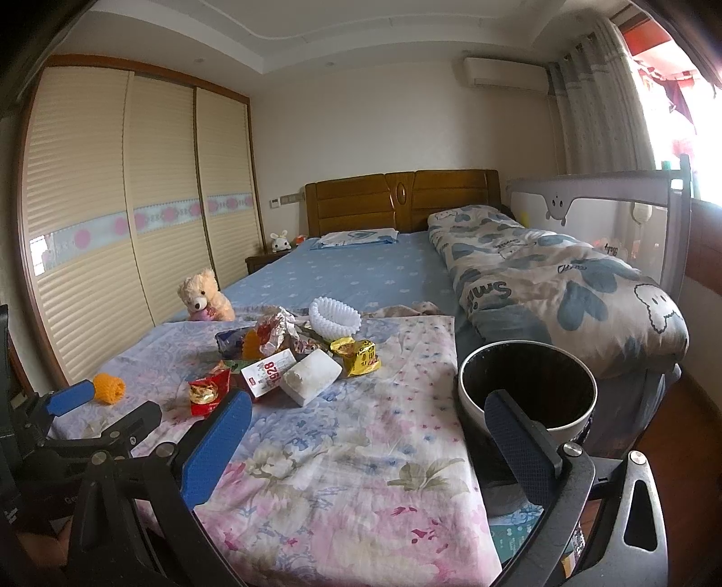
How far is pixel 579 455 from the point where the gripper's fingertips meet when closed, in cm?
9.6

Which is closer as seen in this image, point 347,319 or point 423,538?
point 423,538

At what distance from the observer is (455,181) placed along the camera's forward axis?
2.17 m

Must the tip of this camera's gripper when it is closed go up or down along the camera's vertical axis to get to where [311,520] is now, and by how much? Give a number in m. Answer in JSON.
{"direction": "down", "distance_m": 0.152}

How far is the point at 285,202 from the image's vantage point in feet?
8.45

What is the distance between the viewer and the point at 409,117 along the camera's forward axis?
2.07m

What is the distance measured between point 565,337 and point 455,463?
327 mm

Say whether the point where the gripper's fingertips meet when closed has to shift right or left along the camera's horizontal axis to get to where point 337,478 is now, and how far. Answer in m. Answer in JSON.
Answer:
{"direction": "left", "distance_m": 0.031}

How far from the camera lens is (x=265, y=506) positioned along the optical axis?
0.21m

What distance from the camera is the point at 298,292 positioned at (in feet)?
3.75

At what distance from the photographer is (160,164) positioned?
1377 millimetres

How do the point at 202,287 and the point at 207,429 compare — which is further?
the point at 202,287

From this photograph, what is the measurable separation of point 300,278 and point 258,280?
9.88 inches

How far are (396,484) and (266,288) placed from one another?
1190 mm

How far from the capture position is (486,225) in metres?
1.66

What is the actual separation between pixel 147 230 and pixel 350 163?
183.0 centimetres

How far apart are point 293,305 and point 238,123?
2.41 metres

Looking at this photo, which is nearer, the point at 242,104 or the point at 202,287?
the point at 202,287

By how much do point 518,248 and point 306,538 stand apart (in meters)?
1.20

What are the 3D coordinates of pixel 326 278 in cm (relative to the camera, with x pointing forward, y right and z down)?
(129.9, -19.1, -14.7)

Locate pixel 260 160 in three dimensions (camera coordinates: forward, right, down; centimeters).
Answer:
(245.7, -112.1, -157.2)

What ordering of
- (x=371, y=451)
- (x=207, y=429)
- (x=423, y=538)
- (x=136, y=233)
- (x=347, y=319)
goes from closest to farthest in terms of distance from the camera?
(x=207, y=429) → (x=423, y=538) → (x=371, y=451) → (x=347, y=319) → (x=136, y=233)

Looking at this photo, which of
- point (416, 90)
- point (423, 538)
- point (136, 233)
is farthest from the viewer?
point (416, 90)

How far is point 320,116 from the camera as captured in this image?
7.234ft

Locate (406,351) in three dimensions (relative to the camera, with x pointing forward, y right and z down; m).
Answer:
(0.465, 0.066, 0.069)

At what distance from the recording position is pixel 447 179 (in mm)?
2178

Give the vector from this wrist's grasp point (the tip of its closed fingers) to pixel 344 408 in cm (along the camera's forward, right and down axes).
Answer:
(21.8, -3.0, 9.2)
